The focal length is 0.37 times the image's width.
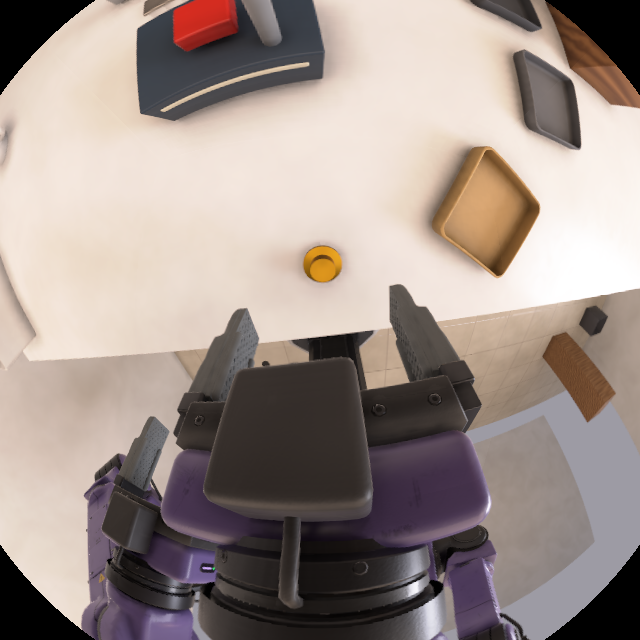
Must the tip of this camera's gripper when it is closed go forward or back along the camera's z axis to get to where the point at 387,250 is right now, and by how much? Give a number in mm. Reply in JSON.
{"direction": "forward", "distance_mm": 49}

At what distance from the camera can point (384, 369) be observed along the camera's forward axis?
5.300 ft

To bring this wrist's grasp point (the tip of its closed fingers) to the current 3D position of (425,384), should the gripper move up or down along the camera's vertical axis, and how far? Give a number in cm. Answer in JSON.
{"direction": "down", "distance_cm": 2.5}

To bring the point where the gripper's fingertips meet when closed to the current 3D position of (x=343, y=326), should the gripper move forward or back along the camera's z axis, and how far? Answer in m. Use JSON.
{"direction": "forward", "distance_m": 0.098}

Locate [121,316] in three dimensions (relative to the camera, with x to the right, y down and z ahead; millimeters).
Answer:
(-273, -5, 244)

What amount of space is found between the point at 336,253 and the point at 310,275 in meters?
0.03

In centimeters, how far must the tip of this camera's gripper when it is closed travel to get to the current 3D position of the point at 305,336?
10.9

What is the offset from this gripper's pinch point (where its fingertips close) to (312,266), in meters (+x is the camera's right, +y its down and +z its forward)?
(-0.006, -0.042, 0.040)

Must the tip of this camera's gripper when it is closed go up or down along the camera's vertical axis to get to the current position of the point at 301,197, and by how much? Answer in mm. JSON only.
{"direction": "up", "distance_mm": 98}

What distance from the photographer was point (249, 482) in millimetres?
33

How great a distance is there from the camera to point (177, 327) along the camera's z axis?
25.5 cm

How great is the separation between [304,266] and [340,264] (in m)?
0.03

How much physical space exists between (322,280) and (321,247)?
2.9 cm

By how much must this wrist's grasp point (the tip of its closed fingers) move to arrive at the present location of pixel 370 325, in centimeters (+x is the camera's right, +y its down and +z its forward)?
(5.6, 1.0, 9.8)

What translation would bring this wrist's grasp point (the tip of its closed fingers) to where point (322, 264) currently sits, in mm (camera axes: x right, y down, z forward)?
(2, -43, 39)

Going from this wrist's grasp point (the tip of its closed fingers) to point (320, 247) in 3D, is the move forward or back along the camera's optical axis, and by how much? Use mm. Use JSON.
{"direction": "forward", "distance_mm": 43}

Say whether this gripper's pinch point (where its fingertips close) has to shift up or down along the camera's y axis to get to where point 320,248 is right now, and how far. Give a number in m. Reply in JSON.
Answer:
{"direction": "up", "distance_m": 0.059}

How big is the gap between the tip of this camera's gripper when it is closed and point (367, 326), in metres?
0.11

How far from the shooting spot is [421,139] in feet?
0.48

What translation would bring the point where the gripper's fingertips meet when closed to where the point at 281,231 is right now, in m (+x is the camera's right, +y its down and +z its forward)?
(-0.034, -0.074, 0.038)
